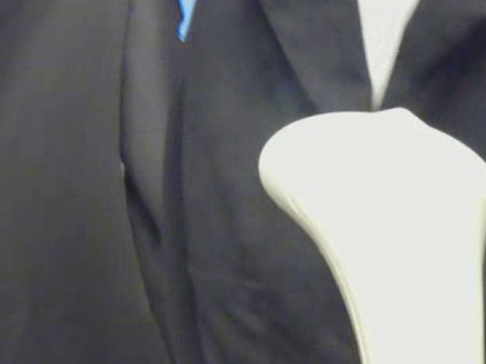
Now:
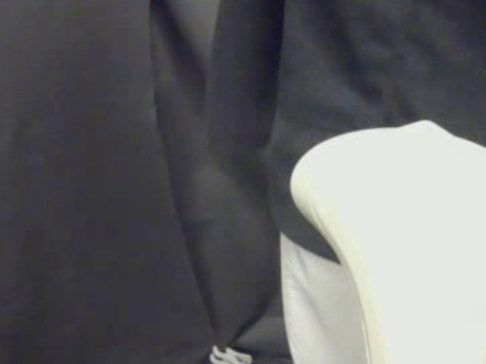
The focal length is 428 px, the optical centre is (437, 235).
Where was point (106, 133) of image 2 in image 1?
[109, 313]
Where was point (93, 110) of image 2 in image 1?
[95, 294]
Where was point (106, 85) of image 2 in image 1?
[103, 273]
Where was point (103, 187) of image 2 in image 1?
[113, 358]
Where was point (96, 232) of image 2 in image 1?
out of view
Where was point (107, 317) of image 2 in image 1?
out of view
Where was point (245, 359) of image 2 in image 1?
out of view
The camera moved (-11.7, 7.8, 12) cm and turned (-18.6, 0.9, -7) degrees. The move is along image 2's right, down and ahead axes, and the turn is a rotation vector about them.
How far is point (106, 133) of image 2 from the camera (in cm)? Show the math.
In image 1: (109, 313)
Lens distortion: too large to triangulate
Depth by eye: about 51.1 cm
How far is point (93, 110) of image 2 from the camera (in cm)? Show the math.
In image 1: (95, 294)
Lens distortion: too large to triangulate
Depth by eye: about 47.6 cm
